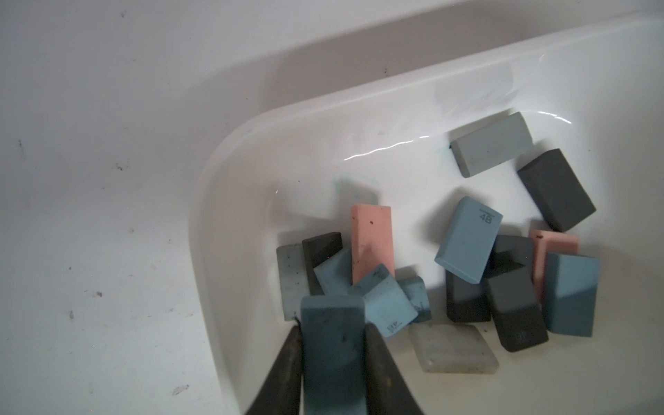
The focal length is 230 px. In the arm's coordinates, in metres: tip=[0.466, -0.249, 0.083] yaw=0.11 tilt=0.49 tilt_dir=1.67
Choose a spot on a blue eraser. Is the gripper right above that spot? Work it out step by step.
Blue eraser: at (332, 359)
Where the gripper would land: (330, 334)
Gap right in the picture ≈ 0.001 m
Gap up in the picture ≈ 0.000 m
Picture right, in the arm's axes = (cos(yaw), sin(yaw)) = (cos(0.11), sin(0.11)) = (0.994, 0.110)
Picture up, in the arm's axes = (-sin(yaw), cos(yaw)) = (-0.110, 0.994)
Move = gap right × picture right + gap up × picture up = 0.001 × (0.994, 0.110) + 0.000 × (-0.110, 0.994) = (0.001, 0.000) m
Goal = tip + move = (0.466, -0.249) + (0.001, 0.000) = (0.467, -0.249) m
Distance to move = √(0.001² + 0.000²) = 0.001 m
Lined up (within 0.02 m)? 0.001 < 0.02, so yes
